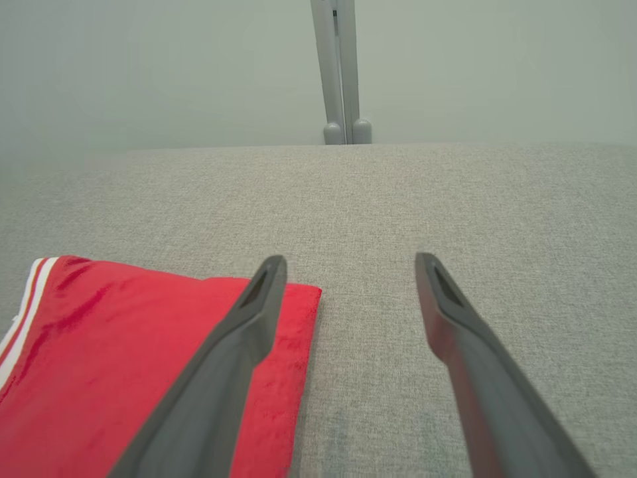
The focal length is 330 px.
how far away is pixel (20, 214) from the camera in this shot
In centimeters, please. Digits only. 35.9
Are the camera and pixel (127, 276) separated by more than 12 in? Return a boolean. False
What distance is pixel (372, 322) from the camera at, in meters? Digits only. 0.216
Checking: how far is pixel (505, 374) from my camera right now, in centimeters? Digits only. 6.4
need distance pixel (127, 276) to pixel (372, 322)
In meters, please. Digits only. 0.175
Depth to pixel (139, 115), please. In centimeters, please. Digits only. 70.7
